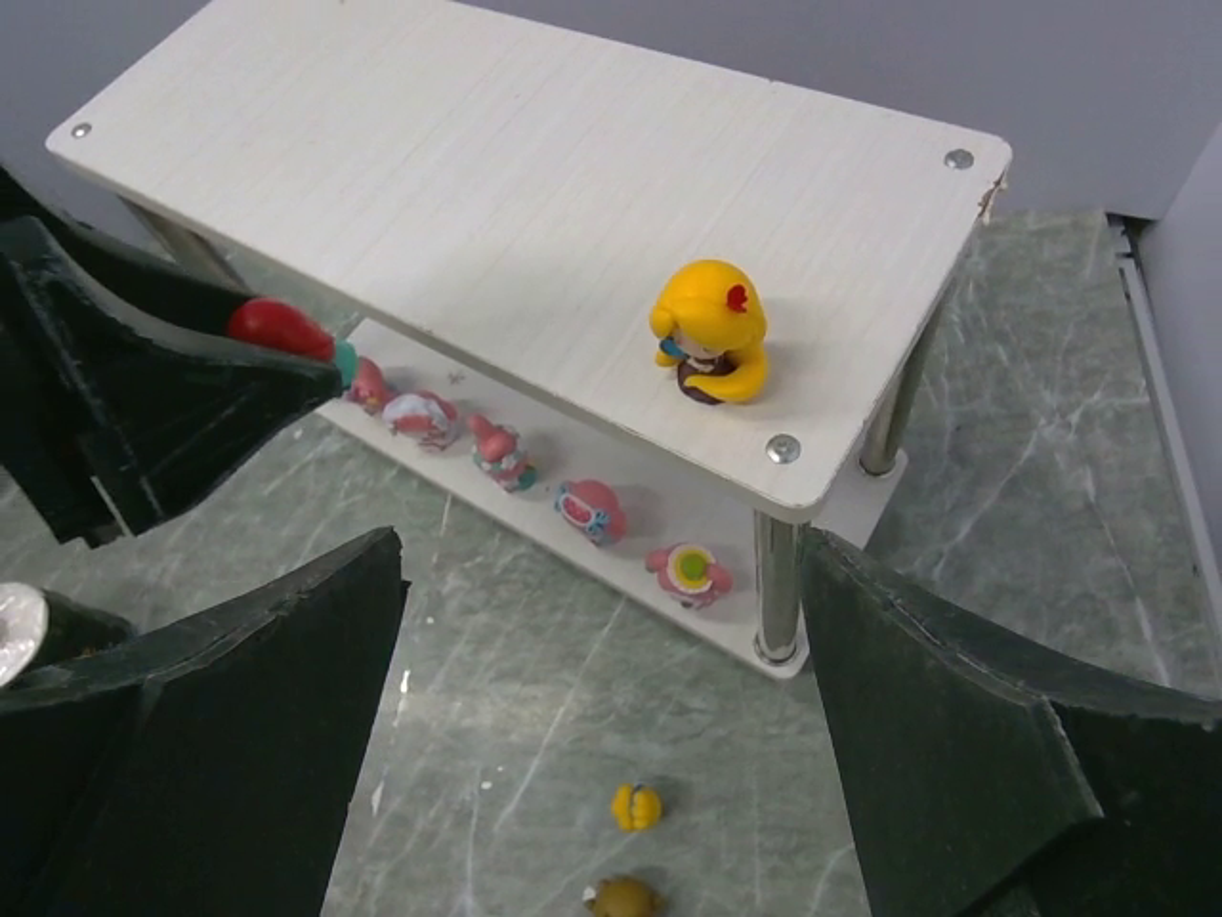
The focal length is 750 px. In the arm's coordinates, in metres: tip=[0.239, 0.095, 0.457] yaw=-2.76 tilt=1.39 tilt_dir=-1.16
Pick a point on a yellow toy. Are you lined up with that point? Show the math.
Yellow toy: at (707, 319)
Spot straight below the gripper: (738, 782)
Error right in the picture ≈ 0.021 m (measured parallel to the ground, though from here the point appears left of the landing spot)
Error up in the picture ≈ 0.096 m
Picture right, in the arm's axes = (cos(yaw), sin(yaw)) = (cos(-2.76), sin(-2.76)) = (-0.928, -0.372)
Picture up, in the arm's axes = (-sin(yaw), cos(yaw)) = (0.372, -0.928)
Move = error right × picture right + error up × picture up = 0.021 × (-0.928, -0.372) + 0.096 × (0.372, -0.928) = (0.016, -0.097) m
Goal = tip + move = (0.239, 0.095) + (0.016, -0.097) = (0.255, -0.002) m
Length of the move = √(0.016² + (-0.097)²) = 0.098 m
Lined up (within 0.02 m)? 0.098 ≥ 0.02, so no
